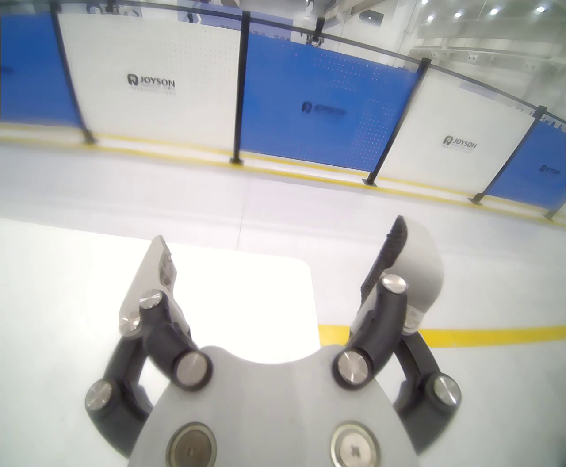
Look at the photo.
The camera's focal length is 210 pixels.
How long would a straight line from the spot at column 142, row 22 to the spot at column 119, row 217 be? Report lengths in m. 1.429 metres
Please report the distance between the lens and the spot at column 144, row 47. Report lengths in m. 1.521 metres
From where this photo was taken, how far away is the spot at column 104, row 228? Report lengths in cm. 123.2 centimetres
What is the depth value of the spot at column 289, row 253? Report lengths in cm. 133.1 centimetres
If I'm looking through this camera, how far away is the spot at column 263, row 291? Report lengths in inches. 16.3 inches
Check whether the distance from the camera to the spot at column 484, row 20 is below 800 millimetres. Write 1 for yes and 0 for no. 0
